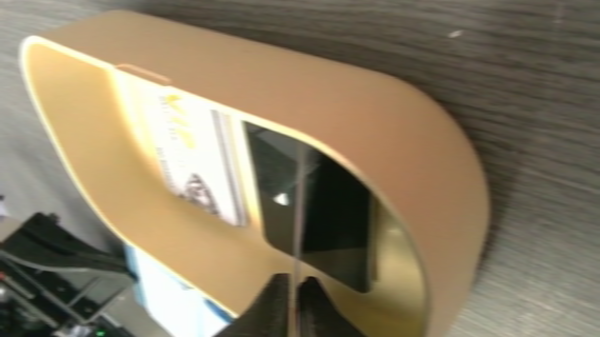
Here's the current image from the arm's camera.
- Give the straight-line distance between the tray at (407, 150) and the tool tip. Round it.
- around 7cm
